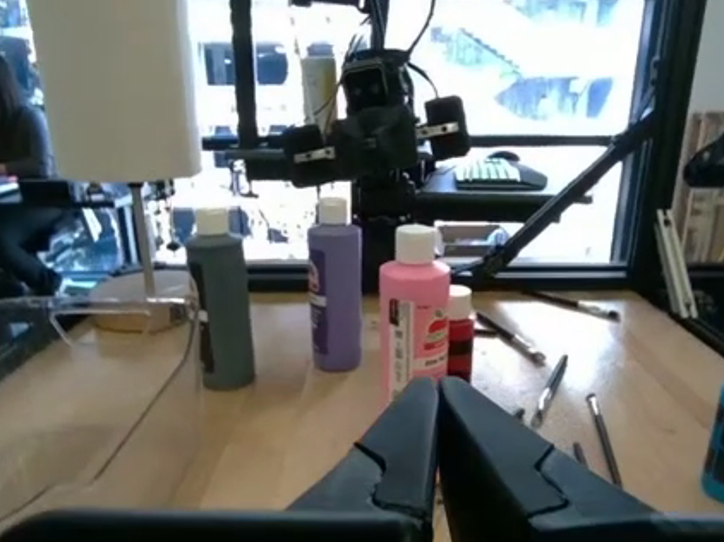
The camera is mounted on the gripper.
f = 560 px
<question>Quick check: the purple bottle at pixel (335,235) wider than 2.6 inches? Return a boolean.</question>
<answer>false</answer>
<question>To pick up the grey bottle at pixel (213,247), how wide is it across, in inches? Digits only.</question>
<answer>1.6</answer>
<question>I need the length of the purple bottle at pixel (335,235). I need it in inches. Digits only.</question>
<answer>6.5</answer>
<question>Need the closer of the grey bottle at pixel (213,247) and the pink bottle at pixel (416,278) to the camera.</question>
<answer>pink bottle</answer>
<question>Please tell me how long the grey bottle at pixel (213,247) is. I need it in inches. Digits only.</question>
<answer>6.3</answer>
